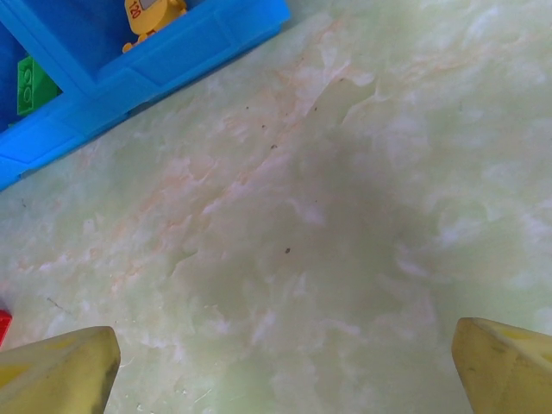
Does the green lego @ [37, 90] appear on the right-hand side relative to the gripper? Return a boolean. false
vertical gripper-frame offset to the green lego @ [37, 90], in inches? Reply in plain English. You need 1.7 inches up.
Depth reading at the green lego @ [37, 90], in inches? Reply in plain English. Estimated at 11.2 inches.
